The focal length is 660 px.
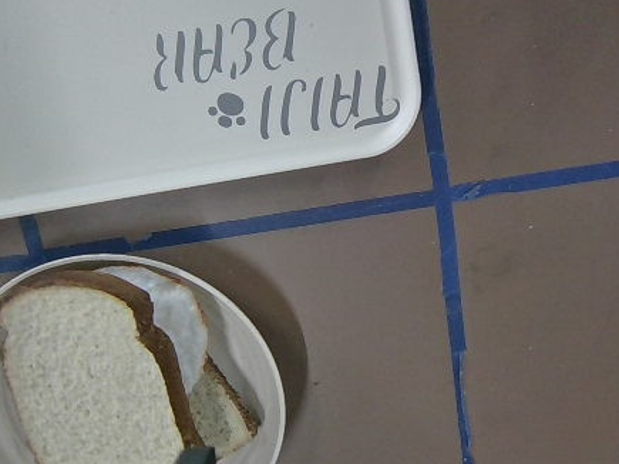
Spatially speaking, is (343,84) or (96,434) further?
(96,434)

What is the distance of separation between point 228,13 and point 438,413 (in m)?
0.276

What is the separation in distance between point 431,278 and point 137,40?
21.7 cm

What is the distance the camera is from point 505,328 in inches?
15.89

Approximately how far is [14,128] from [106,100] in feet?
0.182

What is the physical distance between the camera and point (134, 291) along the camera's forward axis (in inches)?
14.25

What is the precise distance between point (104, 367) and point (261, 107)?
0.169m

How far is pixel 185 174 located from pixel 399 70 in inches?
5.32

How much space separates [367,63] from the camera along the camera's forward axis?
363 mm

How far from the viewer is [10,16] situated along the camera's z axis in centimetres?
37.0

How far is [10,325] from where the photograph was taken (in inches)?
15.09

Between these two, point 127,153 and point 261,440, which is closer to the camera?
point 127,153

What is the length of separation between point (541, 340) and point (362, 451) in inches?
5.43

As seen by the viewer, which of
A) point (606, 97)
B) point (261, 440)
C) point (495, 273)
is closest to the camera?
point (606, 97)

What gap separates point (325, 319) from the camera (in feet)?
1.349

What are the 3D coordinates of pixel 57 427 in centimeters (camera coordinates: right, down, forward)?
(-14.8, 11.5, 40.7)

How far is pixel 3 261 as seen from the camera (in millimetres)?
416

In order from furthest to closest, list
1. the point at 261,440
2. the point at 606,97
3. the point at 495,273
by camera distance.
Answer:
the point at 261,440, the point at 495,273, the point at 606,97

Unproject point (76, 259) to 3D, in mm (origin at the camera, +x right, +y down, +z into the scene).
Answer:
(-131, 15, 385)

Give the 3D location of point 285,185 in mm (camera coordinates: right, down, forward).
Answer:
(-14, -27, 388)

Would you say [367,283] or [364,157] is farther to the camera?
[367,283]

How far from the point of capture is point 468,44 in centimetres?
35.7

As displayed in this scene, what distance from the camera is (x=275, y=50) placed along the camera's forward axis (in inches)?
14.36
